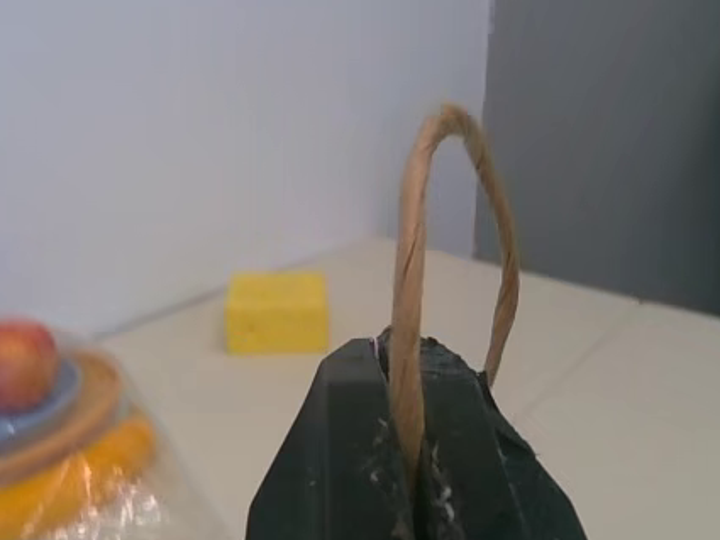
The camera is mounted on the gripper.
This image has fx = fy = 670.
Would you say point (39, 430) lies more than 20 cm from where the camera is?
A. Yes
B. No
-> A.
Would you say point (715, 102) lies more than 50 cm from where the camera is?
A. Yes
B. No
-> A.
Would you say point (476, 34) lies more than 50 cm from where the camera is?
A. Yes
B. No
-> A.
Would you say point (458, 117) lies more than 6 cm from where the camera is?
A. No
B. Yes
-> B.
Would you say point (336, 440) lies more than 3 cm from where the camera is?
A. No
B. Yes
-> B.
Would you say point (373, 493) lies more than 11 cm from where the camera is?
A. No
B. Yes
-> A.
